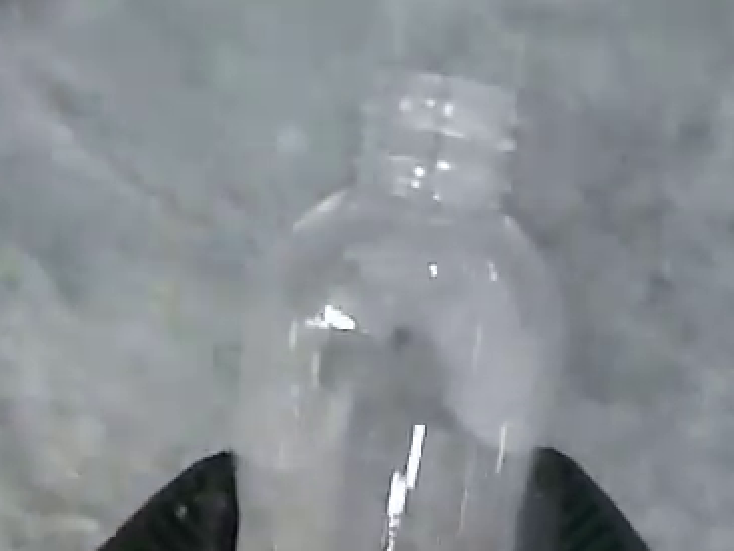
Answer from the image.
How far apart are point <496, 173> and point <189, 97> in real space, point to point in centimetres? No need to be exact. 4
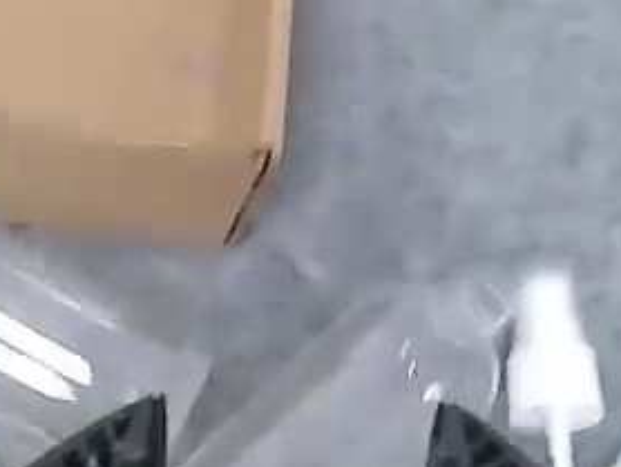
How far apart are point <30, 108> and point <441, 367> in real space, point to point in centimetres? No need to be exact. 13
